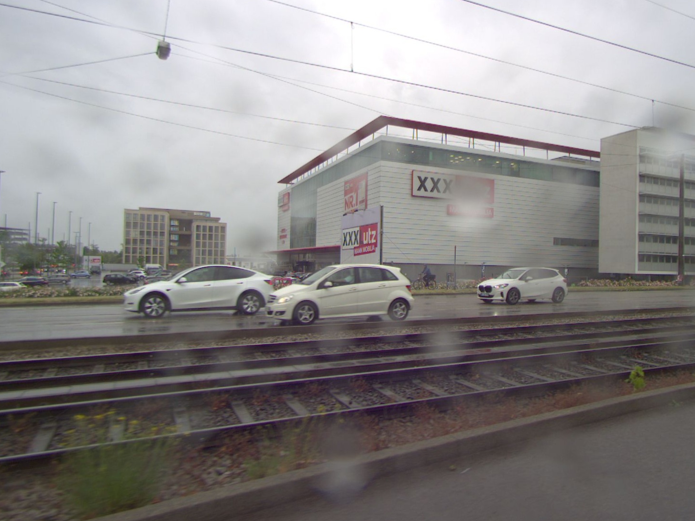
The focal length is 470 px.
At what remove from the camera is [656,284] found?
125ft

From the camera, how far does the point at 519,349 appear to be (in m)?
8.90

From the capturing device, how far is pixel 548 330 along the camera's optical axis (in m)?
12.2

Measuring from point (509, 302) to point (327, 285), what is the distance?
10.3 m

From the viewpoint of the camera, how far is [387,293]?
43.6 ft

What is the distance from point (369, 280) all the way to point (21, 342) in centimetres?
790

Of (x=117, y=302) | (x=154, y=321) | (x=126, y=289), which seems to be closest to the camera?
(x=154, y=321)

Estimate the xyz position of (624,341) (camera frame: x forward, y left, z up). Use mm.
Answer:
(10033, -6025, -1696)

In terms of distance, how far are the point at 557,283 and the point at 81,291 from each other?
24.9 m

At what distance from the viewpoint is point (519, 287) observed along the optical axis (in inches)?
793

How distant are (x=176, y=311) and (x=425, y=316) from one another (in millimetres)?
7737

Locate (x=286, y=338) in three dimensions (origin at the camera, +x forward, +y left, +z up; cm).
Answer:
(1037, 133, -163)

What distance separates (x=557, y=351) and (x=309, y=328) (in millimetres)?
5446

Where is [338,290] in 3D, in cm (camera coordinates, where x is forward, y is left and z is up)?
(1272, 23, -76)

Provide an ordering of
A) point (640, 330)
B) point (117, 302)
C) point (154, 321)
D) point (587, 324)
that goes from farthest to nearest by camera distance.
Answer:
1. point (117, 302)
2. point (154, 321)
3. point (587, 324)
4. point (640, 330)

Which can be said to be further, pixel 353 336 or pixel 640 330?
pixel 640 330

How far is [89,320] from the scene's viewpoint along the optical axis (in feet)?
42.4

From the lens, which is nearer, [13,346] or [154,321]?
[13,346]

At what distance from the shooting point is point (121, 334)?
961 centimetres

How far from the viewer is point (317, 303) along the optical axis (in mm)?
12461

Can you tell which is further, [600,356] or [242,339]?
[242,339]

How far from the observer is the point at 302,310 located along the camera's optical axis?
40.6ft

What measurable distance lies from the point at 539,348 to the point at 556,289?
13.3 m
